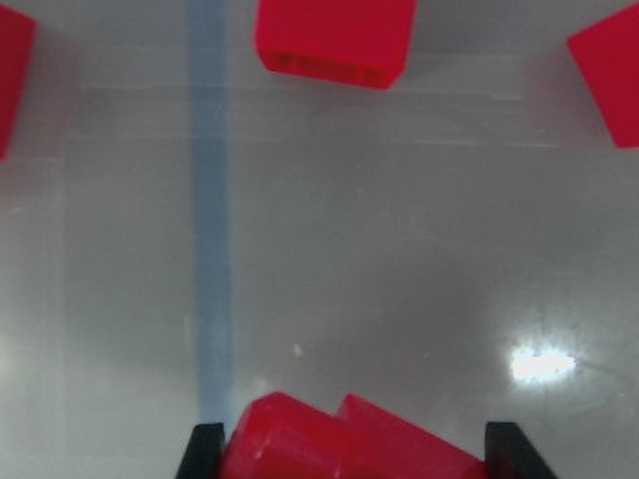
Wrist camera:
Query: Please determine how far apart the spot at (540, 472) and the spot at (539, 146) are. Use inches.
Result: 3.2 inches
Query: Range to the spot at (539, 146)? Use inches.
Result: 6.5 inches
Query: Q: distance between the spot at (401, 352) and the spot at (8, 468)? Use inches.
Result: 4.5 inches
Query: Please report the distance between the lens and the spot at (540, 472). Use inches.
Result: 5.1 inches
Query: The spot at (176, 216) is how far from the camera? Use inches.
Result: 6.6 inches
Query: Estimate depth: the spot at (37, 302). Use inches.
Result: 6.8 inches
Query: Give the depth of the spot at (401, 352) relative to the camera. Use inches.
Result: 6.8 inches
